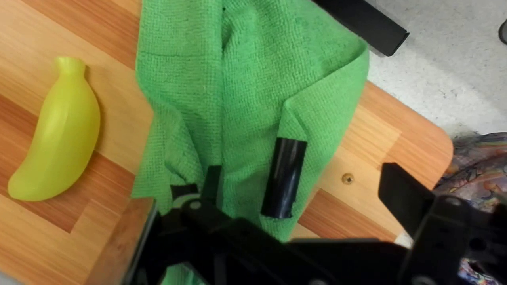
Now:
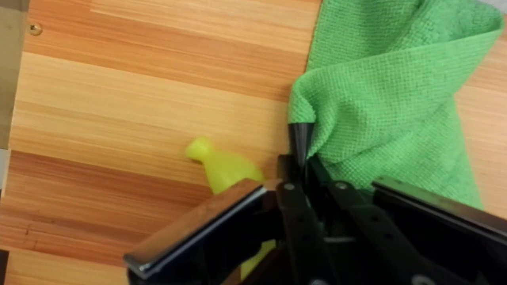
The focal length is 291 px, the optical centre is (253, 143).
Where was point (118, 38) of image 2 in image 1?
out of view
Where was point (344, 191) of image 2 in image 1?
on the gripper
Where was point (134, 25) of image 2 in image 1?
out of view
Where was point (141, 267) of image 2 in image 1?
on the gripper
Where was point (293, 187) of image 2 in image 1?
on the gripper
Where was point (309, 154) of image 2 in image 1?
moved
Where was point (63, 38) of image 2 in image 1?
out of view
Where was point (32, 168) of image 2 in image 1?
out of view
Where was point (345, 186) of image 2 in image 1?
on the gripper
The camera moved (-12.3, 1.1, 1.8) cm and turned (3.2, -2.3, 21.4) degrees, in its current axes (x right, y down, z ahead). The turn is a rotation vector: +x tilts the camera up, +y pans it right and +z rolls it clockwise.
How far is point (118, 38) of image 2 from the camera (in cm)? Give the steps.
Match in image 1: out of view, so can't triangulate
Estimated depth ~ 18.2 cm
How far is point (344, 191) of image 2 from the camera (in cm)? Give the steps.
Match in image 1: it moves with the camera, so can't triangulate
Estimated depth ~ 12.2 cm
